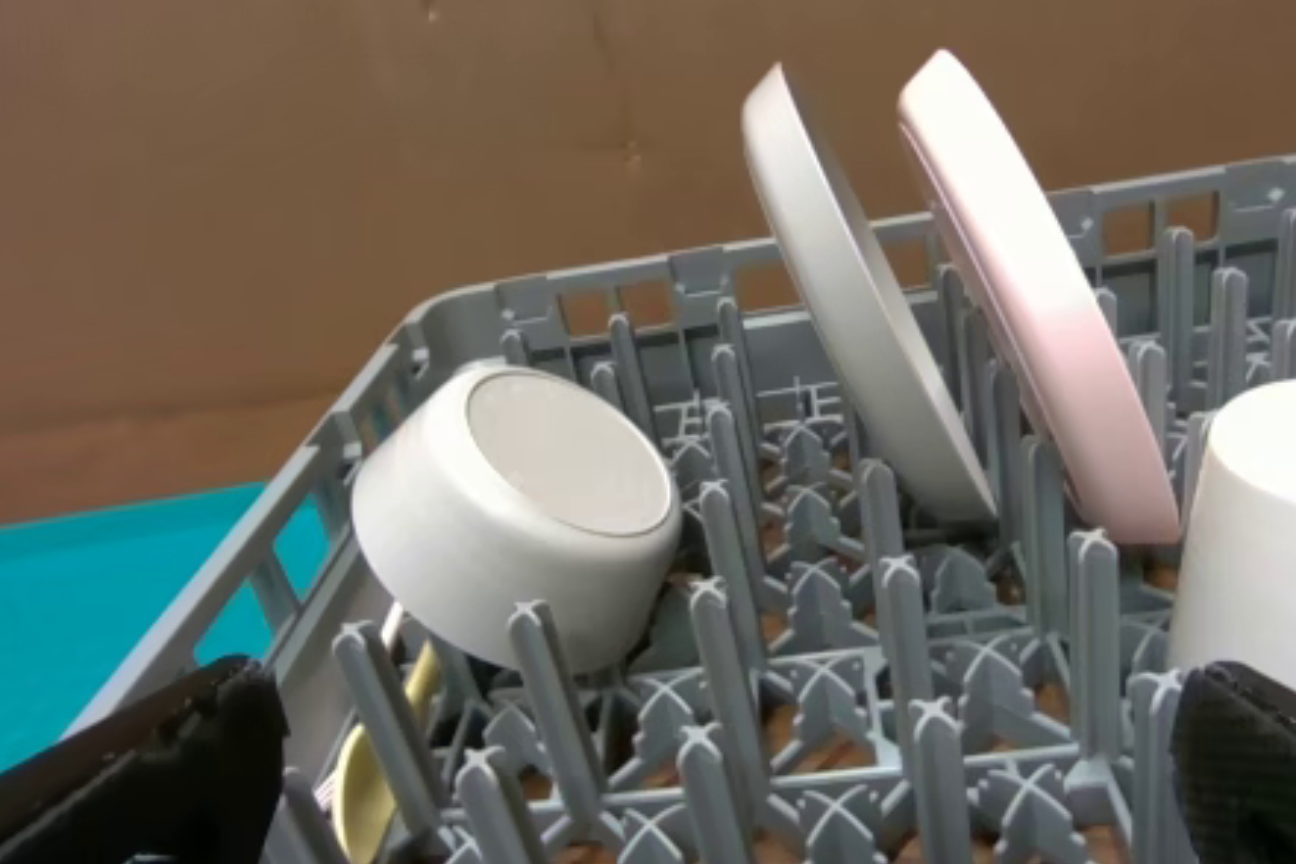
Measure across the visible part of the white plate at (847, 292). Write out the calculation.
Actual span ≈ 15.5 cm
Edge pixels: (756, 88), (955, 518)
Span in pixels = sqrt((955 - 756)^2 + (518 - 88)^2) = 474 px
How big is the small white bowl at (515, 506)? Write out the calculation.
Actual span ≈ 10.4 cm
Edge pixels: (378, 447), (657, 586)
Span in pixels = sqrt((657 - 378)^2 + (586 - 447)^2) = 312 px
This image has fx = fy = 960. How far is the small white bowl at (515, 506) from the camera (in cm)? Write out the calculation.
Depth = focal length * actual span / span in pixels = 960 * 10.4 / 312 = 32.0 cm
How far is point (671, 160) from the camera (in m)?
0.59
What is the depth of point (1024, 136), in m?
0.56
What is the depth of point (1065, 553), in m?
0.32
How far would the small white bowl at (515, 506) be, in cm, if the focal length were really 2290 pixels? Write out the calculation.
Depth = focal length * actual span / span in pixels = 2290 * 10.4 / 312 = 76.3 cm
